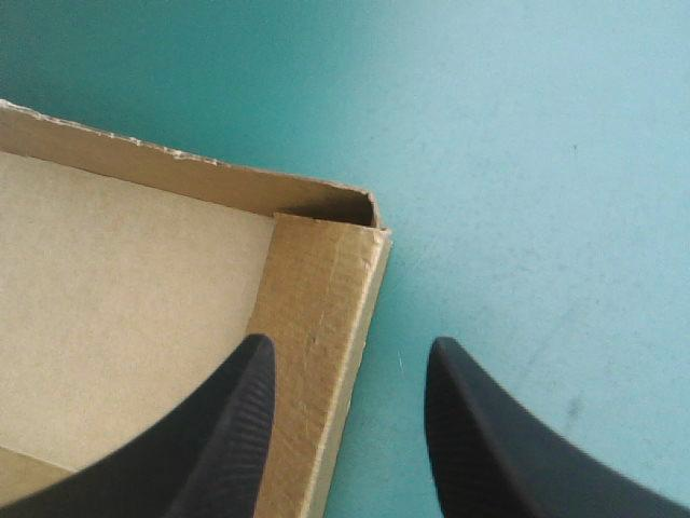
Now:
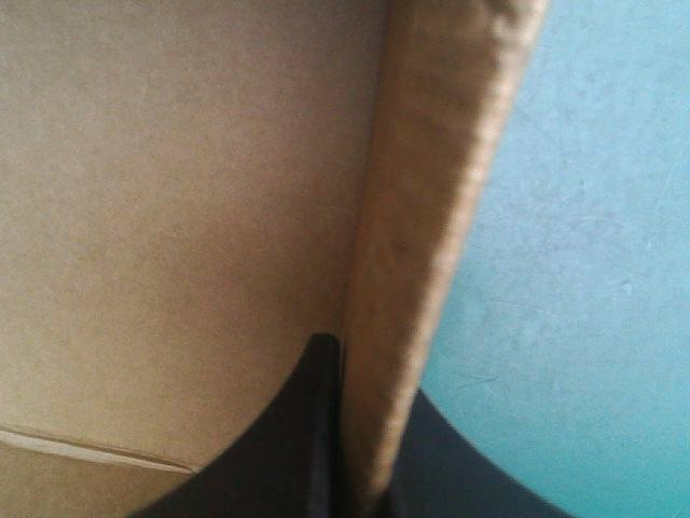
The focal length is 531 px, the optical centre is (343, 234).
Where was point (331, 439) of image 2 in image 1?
on the gripper
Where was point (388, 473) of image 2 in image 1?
on the gripper
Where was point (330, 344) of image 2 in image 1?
on the gripper
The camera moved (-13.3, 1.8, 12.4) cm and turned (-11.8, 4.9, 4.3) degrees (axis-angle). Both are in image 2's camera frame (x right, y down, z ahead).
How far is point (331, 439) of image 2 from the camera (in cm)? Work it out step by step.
In image 1: it moves with the camera, so can't triangulate
Depth by eye ≈ 8.3 cm
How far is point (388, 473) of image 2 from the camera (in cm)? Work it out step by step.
In image 1: it moves with the camera, so can't triangulate
Depth by eye ≈ 7.0 cm
